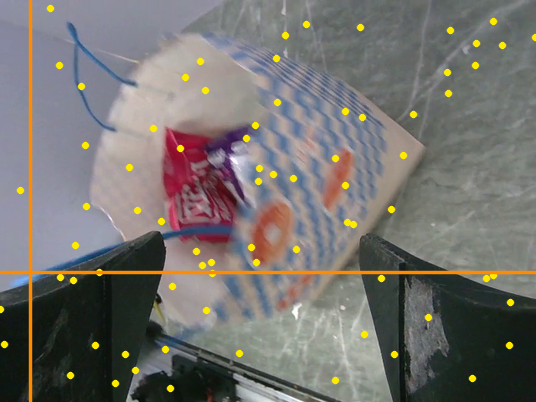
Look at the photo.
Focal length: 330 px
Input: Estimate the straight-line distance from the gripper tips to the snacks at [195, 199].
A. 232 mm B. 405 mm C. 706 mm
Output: A.
